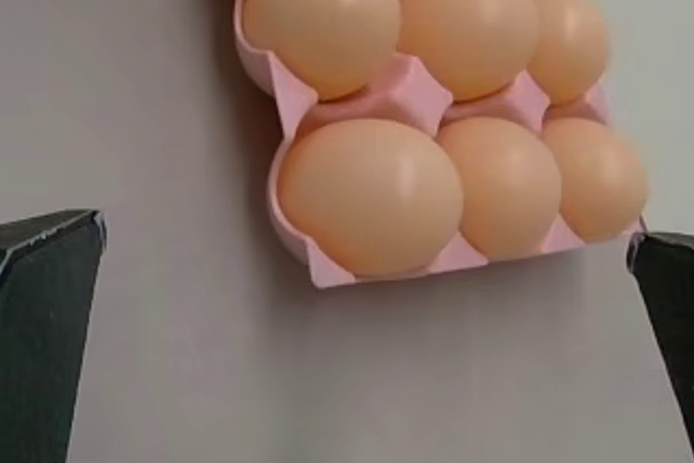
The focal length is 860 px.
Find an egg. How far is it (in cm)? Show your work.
Pixel: (366, 185)
Endpoints: (307, 135), (441, 250)
Span in the image = √((441 - 307)² + (250 - 135)²) = 177 px
True span ≈ 4.3 cm
Distance from the camera = focal length · true span / span in the image = 860 · 4.3 / 177 = 20.9 cm
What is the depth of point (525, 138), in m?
0.23
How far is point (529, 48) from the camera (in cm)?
25.0
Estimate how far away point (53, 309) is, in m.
0.09
